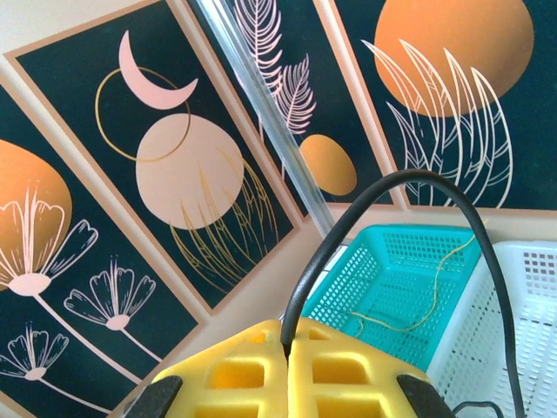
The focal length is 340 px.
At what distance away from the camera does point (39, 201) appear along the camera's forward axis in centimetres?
58.9

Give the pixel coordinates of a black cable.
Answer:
(409, 178)

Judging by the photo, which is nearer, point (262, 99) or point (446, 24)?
point (446, 24)

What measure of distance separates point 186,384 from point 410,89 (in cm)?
63.8

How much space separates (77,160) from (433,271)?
72.7cm

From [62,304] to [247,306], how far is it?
0.407 metres

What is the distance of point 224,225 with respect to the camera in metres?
0.819

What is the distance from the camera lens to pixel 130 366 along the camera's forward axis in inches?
27.37

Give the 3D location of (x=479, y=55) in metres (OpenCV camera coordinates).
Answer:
(0.293, -0.228, 0.494)

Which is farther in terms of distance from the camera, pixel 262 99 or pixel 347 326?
pixel 262 99

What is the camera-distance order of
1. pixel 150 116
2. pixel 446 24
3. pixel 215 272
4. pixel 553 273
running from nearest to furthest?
pixel 446 24
pixel 553 273
pixel 150 116
pixel 215 272

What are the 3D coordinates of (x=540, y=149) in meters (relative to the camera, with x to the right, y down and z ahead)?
(0.400, -0.097, 0.520)

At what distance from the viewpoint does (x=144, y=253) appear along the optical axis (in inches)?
27.78

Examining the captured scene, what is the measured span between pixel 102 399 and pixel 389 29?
85.3 centimetres

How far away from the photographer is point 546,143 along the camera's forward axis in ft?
1.672

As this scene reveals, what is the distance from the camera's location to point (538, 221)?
0.593 metres

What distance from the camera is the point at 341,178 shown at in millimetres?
863

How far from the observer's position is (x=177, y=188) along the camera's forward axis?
2.437 feet
